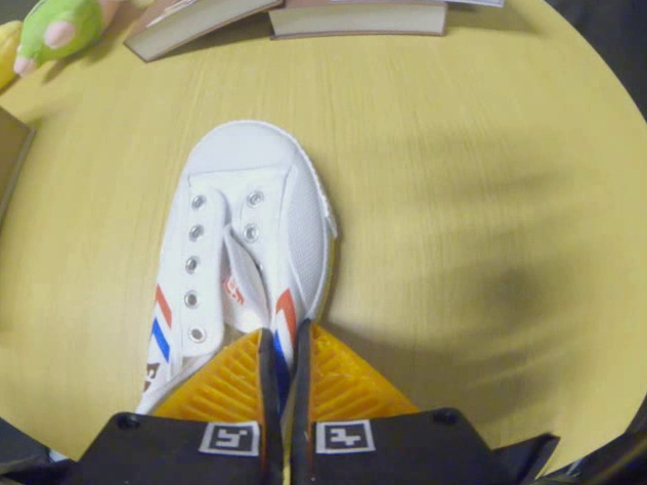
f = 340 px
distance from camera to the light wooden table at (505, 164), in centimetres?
20.6 cm
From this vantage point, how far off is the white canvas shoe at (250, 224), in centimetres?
16.1 cm
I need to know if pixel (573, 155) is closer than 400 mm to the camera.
yes
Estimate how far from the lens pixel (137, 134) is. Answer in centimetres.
24.4 cm
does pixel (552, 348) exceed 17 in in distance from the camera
no
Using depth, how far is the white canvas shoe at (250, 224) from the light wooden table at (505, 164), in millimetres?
178 mm
